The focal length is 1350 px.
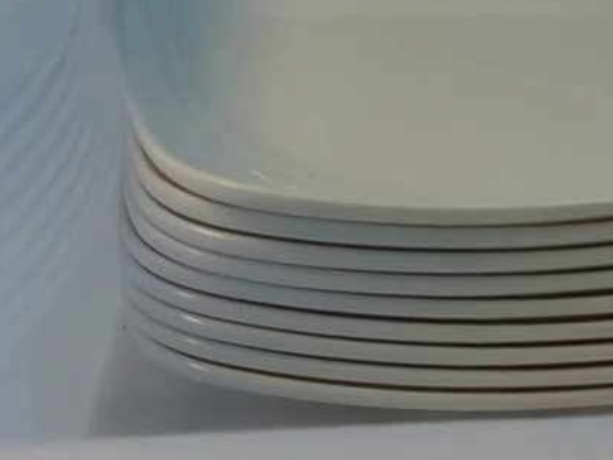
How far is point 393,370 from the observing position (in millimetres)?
326

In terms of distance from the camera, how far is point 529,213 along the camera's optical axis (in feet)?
1.00

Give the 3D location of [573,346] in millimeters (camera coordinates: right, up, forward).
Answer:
(64, -28, 319)

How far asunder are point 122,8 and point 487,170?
123 mm

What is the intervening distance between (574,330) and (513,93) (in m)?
0.09

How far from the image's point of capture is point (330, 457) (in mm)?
146

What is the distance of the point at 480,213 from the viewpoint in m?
0.30

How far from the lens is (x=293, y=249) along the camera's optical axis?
31.7 cm

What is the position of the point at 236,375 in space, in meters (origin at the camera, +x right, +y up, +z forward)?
(-0.017, -0.036, 0.336)

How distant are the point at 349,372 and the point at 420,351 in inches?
0.72

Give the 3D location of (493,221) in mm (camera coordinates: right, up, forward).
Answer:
(42, 2, 306)

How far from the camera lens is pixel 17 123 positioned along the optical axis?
328 millimetres

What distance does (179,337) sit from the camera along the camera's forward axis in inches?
13.39

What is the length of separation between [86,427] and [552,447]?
0.706 ft

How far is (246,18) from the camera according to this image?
43.2 centimetres

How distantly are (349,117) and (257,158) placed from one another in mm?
45

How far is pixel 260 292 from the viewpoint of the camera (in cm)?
32.5

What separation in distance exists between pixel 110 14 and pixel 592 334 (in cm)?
17.6
